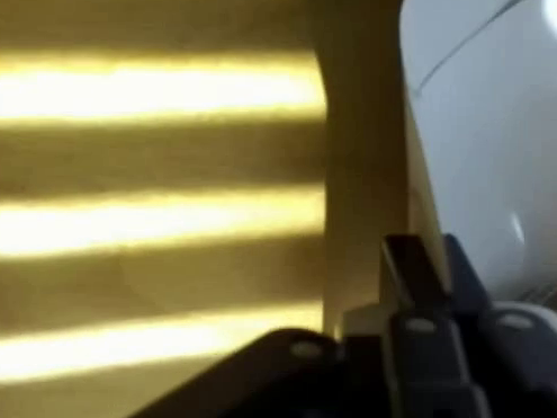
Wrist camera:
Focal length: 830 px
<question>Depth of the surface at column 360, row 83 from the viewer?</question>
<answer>186 mm.</answer>
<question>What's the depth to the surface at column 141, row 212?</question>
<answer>179 mm from the camera.</answer>
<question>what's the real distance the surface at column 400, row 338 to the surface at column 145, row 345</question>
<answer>83 mm or so.</answer>
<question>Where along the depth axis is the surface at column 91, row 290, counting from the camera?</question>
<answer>181 mm or so.</answer>
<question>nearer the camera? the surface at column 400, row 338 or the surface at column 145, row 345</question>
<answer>The surface at column 400, row 338, it seems.</answer>
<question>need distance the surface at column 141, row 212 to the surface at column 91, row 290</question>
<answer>Looks like 21 mm.</answer>
